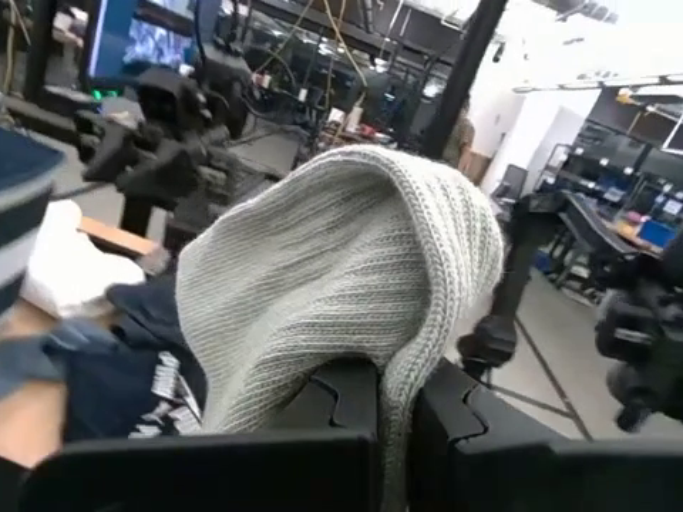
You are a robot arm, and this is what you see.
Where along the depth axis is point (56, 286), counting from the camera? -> 699 mm
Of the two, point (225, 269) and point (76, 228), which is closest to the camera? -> point (225, 269)
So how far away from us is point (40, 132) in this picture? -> 1162 mm
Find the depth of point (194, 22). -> 1419 mm
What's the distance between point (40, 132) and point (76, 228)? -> 455 mm
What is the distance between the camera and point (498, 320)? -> 880 mm
